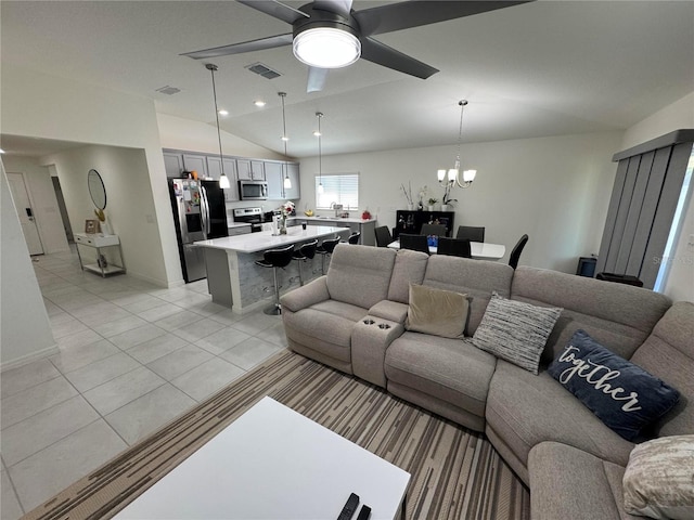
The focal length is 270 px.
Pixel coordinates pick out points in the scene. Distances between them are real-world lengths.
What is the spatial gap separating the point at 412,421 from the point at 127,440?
1.97 m

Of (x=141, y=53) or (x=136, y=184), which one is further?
(x=136, y=184)

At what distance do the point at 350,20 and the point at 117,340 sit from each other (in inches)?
147

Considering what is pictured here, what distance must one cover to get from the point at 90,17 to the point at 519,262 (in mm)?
6551

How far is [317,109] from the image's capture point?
4.59m

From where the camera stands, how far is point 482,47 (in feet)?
7.76

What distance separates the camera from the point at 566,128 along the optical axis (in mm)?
4207

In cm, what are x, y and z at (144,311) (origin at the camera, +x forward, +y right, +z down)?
(371, -282, 72)

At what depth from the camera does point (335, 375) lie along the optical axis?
2.42 m

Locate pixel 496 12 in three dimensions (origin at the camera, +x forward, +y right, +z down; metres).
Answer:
(1.92, 1.08, -1.79)

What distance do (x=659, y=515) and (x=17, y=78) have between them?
18.7 feet

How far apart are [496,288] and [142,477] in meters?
2.71

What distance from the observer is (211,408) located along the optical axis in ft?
6.73

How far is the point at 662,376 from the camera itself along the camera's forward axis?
137cm

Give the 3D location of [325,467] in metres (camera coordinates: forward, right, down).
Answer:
(1.22, -0.10, 0.95)

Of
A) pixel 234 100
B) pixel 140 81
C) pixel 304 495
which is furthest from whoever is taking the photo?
pixel 234 100

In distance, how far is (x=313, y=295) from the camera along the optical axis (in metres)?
2.84

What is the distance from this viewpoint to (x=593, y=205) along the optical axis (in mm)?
4492

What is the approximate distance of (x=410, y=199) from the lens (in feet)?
19.9

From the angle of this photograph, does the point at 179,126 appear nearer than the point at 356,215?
Yes

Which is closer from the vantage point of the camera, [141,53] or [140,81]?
[141,53]

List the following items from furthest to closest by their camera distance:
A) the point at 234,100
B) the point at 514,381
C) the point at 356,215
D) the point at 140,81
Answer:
the point at 356,215 → the point at 234,100 → the point at 140,81 → the point at 514,381

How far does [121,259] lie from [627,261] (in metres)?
7.97
